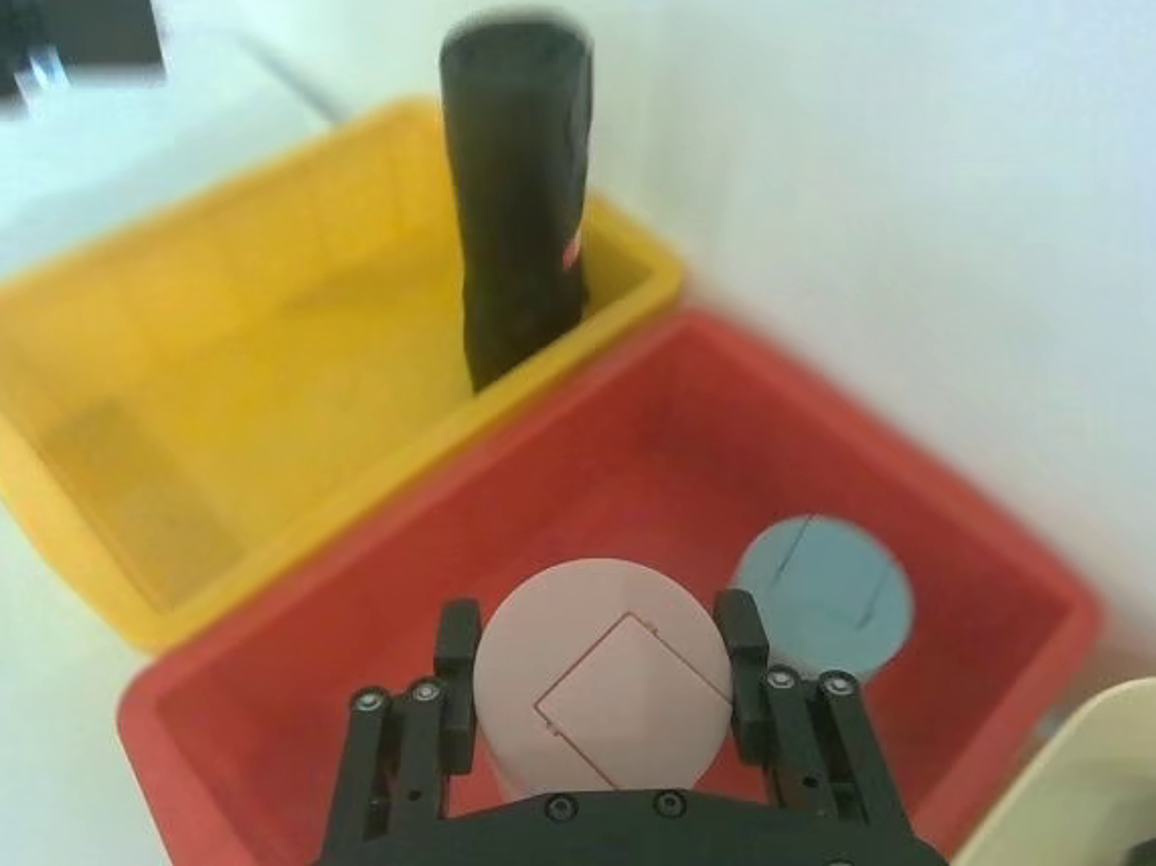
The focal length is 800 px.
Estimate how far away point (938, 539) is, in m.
0.268
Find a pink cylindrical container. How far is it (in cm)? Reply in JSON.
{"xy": [604, 672], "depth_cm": 15.3}
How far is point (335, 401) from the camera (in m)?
0.363
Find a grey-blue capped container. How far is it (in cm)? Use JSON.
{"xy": [827, 599], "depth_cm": 22.4}
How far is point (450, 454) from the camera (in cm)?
26.7
